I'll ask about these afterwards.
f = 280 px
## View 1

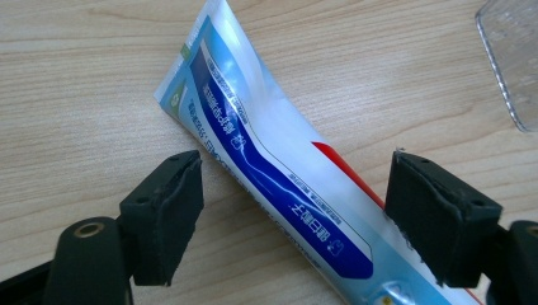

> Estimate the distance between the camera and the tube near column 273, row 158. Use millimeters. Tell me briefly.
The camera is 97mm from the tube near column 273, row 158.
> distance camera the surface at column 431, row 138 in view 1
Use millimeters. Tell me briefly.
Estimated at 145mm.
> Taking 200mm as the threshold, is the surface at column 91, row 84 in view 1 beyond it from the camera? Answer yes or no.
No.
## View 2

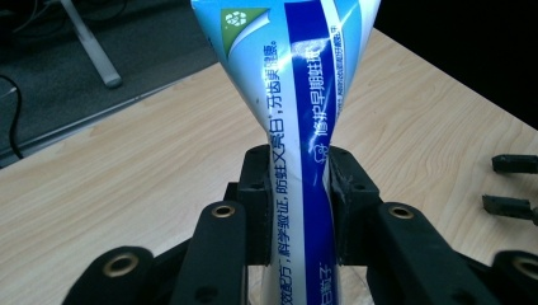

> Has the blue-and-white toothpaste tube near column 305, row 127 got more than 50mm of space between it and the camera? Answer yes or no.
Yes.
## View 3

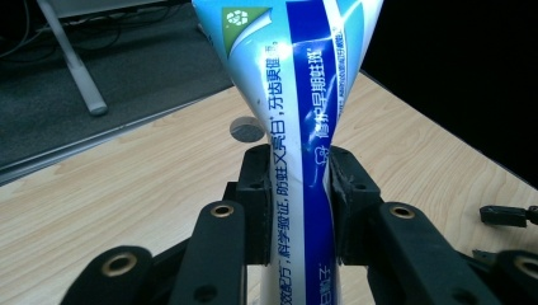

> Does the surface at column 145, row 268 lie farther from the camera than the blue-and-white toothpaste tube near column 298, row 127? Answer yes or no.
No.
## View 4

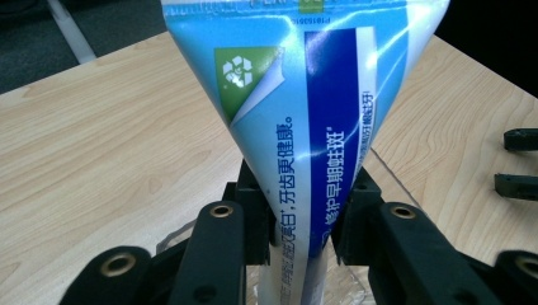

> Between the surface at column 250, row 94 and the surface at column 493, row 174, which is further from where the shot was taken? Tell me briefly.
The surface at column 493, row 174 is farther.
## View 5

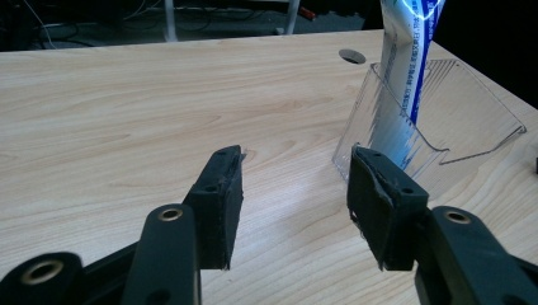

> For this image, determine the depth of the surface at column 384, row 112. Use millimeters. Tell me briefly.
Maybe 217mm.
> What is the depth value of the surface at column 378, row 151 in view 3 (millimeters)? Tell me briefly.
That's 378mm.
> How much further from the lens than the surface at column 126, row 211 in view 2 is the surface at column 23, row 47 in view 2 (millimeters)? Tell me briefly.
Just about 1002mm.
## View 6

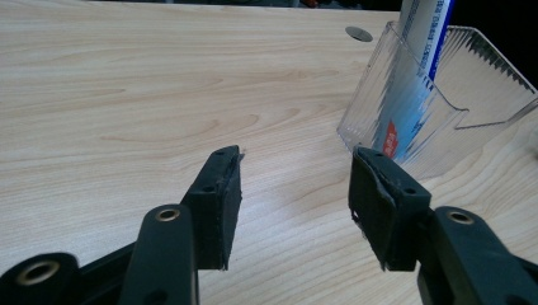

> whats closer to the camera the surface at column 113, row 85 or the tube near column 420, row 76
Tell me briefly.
It's the tube near column 420, row 76.
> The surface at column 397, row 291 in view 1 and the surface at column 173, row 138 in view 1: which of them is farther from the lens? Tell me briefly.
The surface at column 173, row 138 in view 1 is further.
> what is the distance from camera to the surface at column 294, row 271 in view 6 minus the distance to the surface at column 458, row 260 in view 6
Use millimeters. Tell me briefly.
Close to 140mm.
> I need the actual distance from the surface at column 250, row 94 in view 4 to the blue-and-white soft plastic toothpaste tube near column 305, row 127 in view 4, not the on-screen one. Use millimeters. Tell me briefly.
They're about 14mm apart.
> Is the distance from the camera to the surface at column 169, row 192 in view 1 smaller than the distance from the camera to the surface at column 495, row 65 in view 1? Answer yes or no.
Yes.
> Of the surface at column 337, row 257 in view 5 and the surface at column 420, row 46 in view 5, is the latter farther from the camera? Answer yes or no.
No.
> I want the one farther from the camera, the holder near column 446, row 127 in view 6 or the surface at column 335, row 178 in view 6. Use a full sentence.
The surface at column 335, row 178 in view 6 is the farther one.
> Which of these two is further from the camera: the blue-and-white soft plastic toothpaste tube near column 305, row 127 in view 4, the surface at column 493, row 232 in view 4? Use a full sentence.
The surface at column 493, row 232 in view 4 is the more distant one.
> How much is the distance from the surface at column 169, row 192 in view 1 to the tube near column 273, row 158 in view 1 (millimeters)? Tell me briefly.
The distance is about 38mm.
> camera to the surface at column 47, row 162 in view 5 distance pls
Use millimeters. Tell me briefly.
I'd say 246mm.
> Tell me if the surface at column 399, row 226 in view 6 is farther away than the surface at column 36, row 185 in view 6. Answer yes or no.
No.
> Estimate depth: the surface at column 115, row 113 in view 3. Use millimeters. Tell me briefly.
Maybe 1191mm.
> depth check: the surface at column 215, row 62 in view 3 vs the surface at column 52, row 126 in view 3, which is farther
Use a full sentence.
The surface at column 215, row 62 in view 3 is the more distant one.
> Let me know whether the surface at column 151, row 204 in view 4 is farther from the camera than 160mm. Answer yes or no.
Yes.
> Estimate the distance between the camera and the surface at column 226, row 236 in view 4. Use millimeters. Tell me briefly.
Somewhere near 63mm.
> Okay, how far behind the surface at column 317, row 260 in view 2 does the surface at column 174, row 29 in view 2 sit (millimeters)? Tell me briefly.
by 1335mm
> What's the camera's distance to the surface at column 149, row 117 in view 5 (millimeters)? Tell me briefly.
Maybe 303mm.
